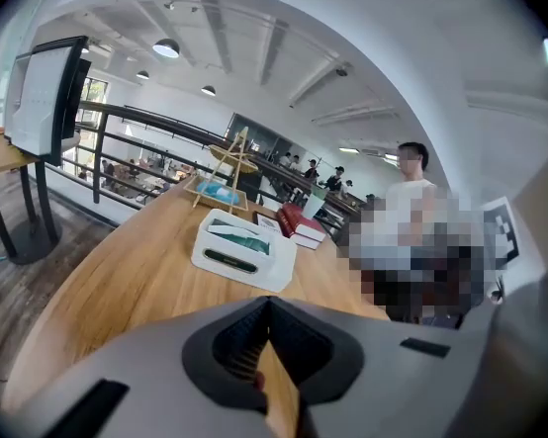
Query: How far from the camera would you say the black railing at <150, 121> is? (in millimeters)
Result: 752 mm
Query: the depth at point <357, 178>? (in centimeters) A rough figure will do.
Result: 533 cm
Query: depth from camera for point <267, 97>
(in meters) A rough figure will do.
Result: 4.50 m
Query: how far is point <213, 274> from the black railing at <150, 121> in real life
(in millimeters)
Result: 1170 mm
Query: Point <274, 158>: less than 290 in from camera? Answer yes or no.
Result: Yes
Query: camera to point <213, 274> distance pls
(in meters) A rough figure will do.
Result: 0.32 m
